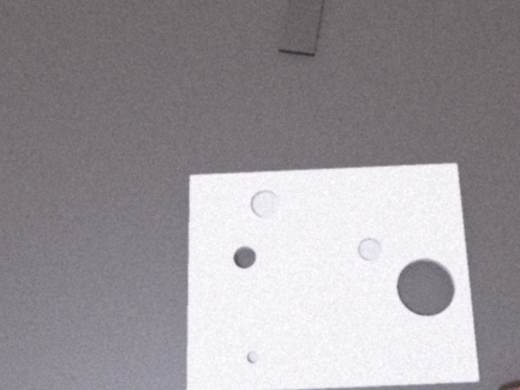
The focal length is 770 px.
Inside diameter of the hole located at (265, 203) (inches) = 0.9
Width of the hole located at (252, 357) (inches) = 0.4
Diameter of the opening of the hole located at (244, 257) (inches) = 0.7
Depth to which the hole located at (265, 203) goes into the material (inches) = 0.3
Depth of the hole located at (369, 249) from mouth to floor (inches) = 0.3
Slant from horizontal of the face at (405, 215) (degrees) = 0
